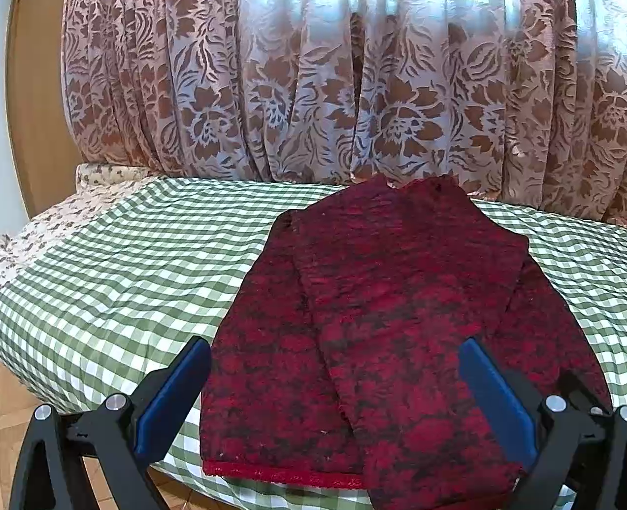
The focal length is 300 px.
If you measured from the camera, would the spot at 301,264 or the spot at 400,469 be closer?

The spot at 400,469.

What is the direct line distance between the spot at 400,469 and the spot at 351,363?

About 83mm.

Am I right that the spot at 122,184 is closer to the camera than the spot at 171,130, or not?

No.

